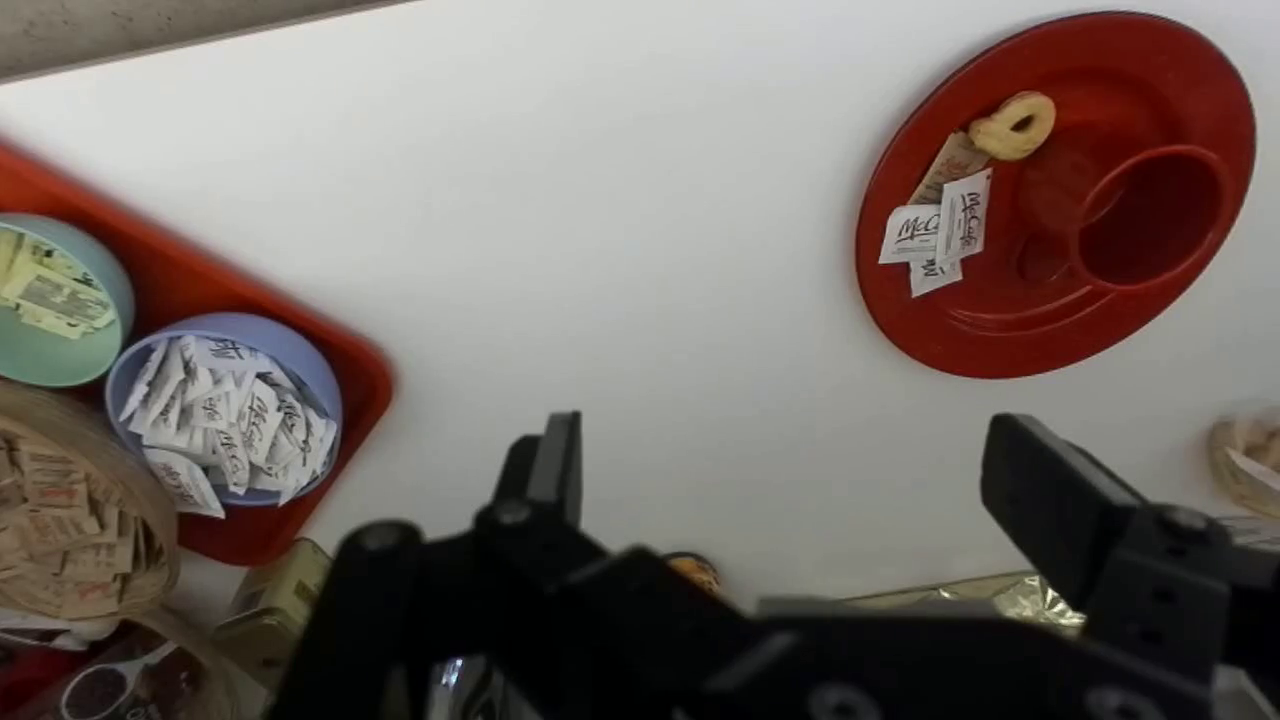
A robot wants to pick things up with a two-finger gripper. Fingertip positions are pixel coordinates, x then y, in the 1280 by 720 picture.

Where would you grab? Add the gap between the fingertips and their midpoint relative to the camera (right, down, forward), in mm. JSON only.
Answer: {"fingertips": [[1019, 260], [1092, 227]], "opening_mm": 47, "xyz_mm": [269, -78, 481]}

